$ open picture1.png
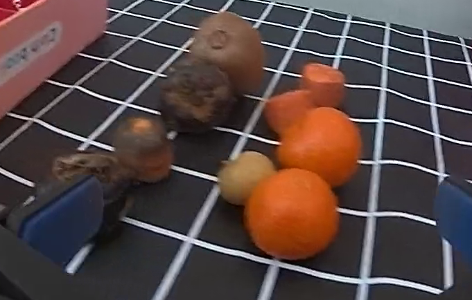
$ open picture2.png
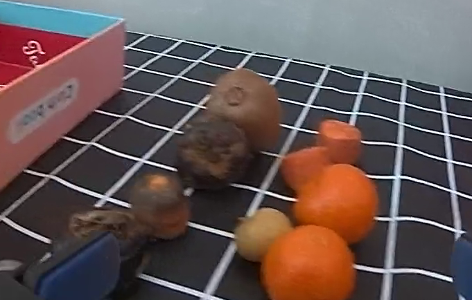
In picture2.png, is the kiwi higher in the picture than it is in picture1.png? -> No.
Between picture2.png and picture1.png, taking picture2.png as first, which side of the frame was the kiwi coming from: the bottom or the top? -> The bottom.
